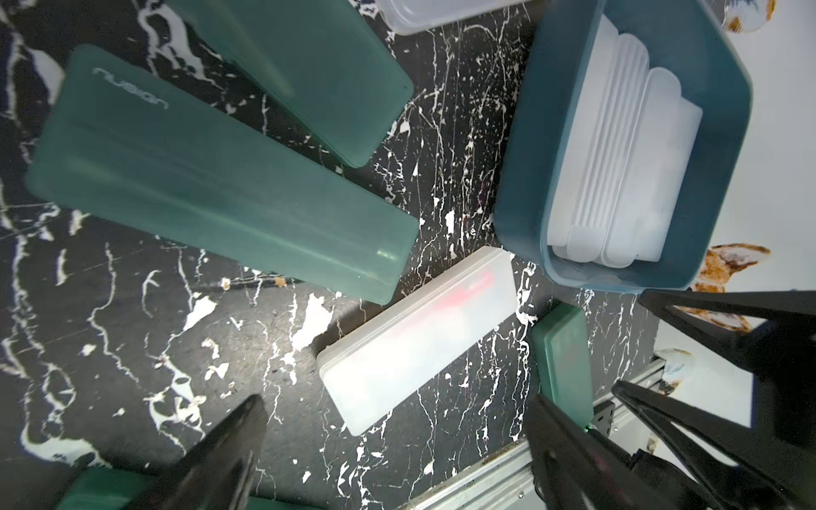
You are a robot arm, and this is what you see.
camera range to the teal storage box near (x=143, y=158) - 13.7 cm
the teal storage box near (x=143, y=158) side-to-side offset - Left: 12.3 cm
